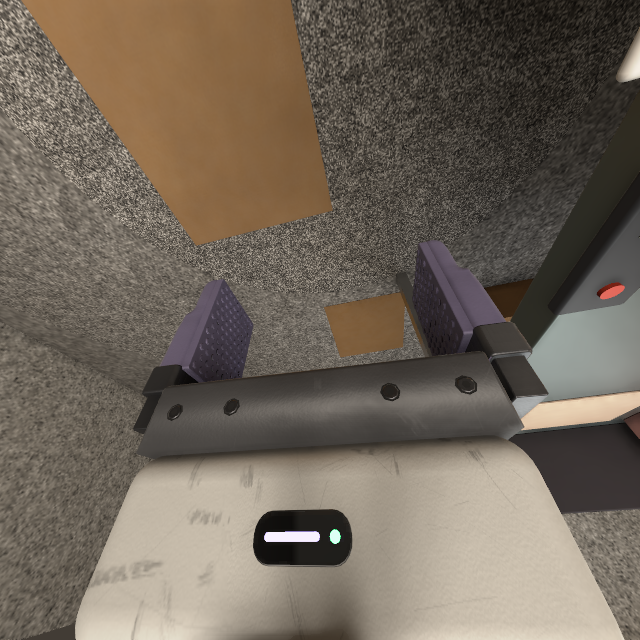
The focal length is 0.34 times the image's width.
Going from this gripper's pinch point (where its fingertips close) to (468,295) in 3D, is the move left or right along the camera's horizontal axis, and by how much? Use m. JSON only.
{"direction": "right", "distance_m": 0.049}

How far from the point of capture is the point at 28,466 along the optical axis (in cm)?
134.5

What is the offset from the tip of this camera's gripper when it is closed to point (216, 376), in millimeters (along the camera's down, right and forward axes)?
(41, -47, -25)

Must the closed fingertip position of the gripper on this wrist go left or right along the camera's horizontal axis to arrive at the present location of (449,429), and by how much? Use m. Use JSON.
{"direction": "right", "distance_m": 0.027}

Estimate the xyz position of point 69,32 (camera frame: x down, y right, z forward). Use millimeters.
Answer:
(-703, -612, 592)

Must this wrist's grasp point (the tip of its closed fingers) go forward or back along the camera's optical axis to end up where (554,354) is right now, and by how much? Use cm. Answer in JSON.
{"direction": "forward", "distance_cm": 19.3}

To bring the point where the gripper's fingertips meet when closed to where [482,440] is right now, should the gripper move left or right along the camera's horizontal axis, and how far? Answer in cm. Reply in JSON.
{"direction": "right", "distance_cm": 3.3}

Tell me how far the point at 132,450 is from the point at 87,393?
1.929ft

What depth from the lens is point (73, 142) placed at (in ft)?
2.493

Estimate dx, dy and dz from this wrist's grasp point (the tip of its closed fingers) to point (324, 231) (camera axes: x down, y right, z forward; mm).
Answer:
(-358, 18, 895)

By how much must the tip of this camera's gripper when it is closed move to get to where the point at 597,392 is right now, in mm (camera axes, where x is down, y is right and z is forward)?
(146, 494, 302)

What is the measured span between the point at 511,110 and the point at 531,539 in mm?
1132

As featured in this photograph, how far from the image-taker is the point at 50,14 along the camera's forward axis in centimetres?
57.1

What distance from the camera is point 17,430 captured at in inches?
52.35

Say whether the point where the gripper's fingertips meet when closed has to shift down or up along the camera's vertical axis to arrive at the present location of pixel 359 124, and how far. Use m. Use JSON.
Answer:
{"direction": "up", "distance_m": 0.596}

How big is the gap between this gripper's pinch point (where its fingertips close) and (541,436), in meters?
0.789

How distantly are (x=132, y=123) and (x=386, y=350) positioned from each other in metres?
1.665

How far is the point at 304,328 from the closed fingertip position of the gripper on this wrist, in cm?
138.6

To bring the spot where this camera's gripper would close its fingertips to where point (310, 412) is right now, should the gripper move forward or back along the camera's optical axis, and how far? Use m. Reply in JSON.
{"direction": "back", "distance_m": 0.069}

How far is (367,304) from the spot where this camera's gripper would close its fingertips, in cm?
126.3
